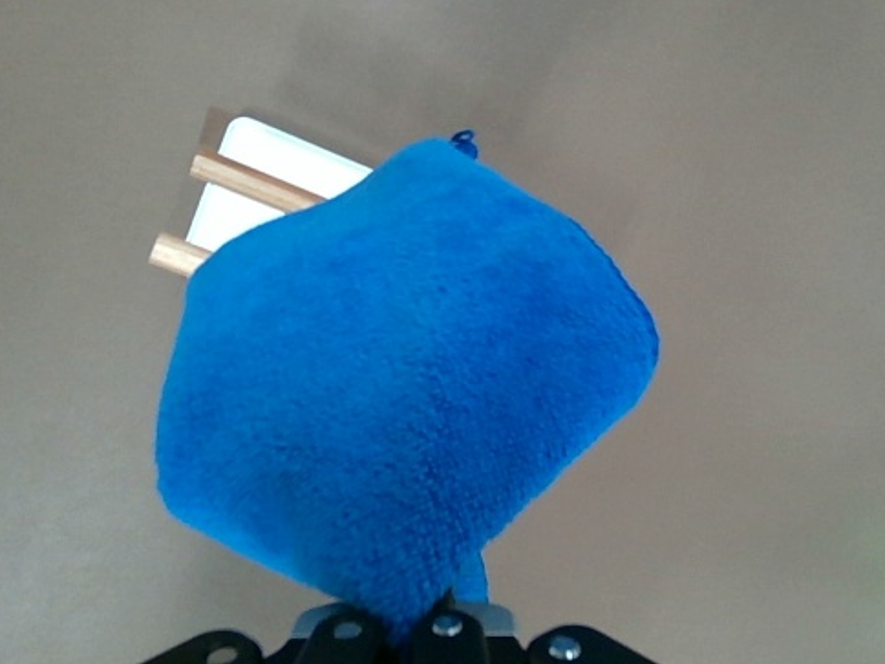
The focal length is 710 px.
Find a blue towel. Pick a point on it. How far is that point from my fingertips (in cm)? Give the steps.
Where the fingertips would meet: pixel (416, 572), depth ≈ 16.4 cm
Blue towel: pixel (401, 355), depth ≈ 16.1 cm
Forward = object depth − fingertip depth = 16.1 − 16.4 = -0.3 cm
Right of the fingertips ≈ -0.3 cm
Down from the fingertips ≈ -5.1 cm
Straight-line distance = √(forward² + right² + down²) = √((-0.3)² + (-0.3)² + (-5.1)²) = 5.1 cm
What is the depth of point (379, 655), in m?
0.115
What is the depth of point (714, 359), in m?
0.530
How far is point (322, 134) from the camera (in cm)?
44.1
